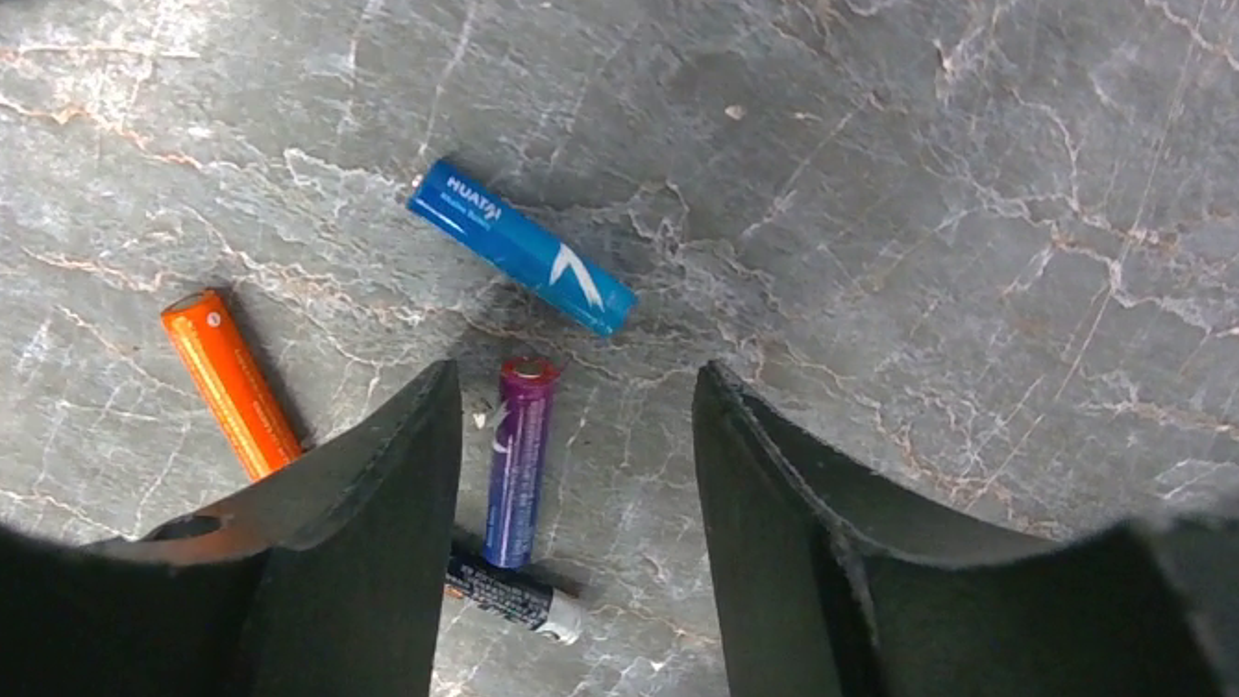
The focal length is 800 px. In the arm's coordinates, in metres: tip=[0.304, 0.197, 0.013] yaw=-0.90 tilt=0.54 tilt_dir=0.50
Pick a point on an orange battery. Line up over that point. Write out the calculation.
Orange battery: at (200, 328)
Going straight down, the gripper lands at: (575, 362)
Error right in the image ~ -0.066 m
Error up in the image ~ 0.014 m
Image right, in the arm's axes = (cos(yaw), sin(yaw)) = (cos(-0.90), sin(-0.90)) = (0.622, -0.783)
Image up, in the arm's axes = (-sin(yaw), cos(yaw)) = (0.783, 0.622)
Move = error right * image right + error up * image up = -0.066 * (0.622, -0.783) + 0.014 * (0.783, 0.622) = (-0.030, 0.060) m
Goal = tip + move = (0.304, 0.197) + (-0.030, 0.060) = (0.274, 0.257) m
Distance to move = sqrt((-0.030)**2 + 0.060**2) = 0.067 m
Lined up before the move (within 0.02 m)? 0.067 >= 0.02, so no
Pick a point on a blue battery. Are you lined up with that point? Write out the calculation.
Blue battery: at (505, 237)
Going straight down, the gripper lands at: (575, 362)
Error right in the image ~ -0.012 m
Error up in the image ~ 0.028 m
Image right, in the arm's axes = (cos(yaw), sin(yaw)) = (cos(-0.90), sin(-0.90)) = (0.622, -0.783)
Image up, in the arm's axes = (-sin(yaw), cos(yaw)) = (0.783, 0.622)
Move = error right * image right + error up * image up = -0.012 * (0.622, -0.783) + 0.028 * (0.783, 0.622) = (0.014, 0.027) m
Goal = tip + move = (0.304, 0.197) + (0.014, 0.027) = (0.318, 0.224) m
Distance to move = sqrt(0.014**2 + 0.027**2) = 0.030 m
Lined up (within 0.02 m)? 0.030 >= 0.02, so no
